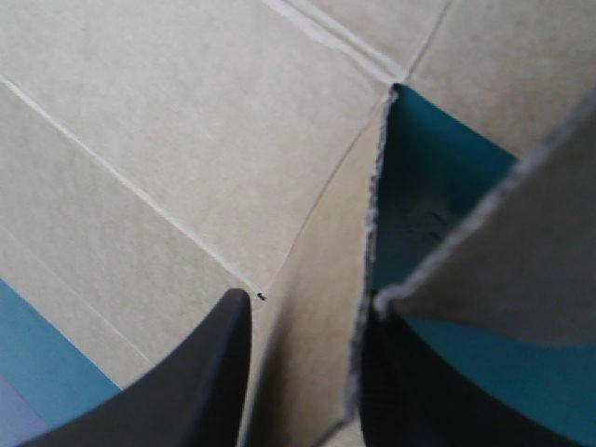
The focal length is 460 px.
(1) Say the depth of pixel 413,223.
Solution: Roughly 14.0 cm from the viewpoint.
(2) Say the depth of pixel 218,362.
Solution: Maybe 8.3 cm.
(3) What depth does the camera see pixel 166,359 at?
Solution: About 8.5 cm.
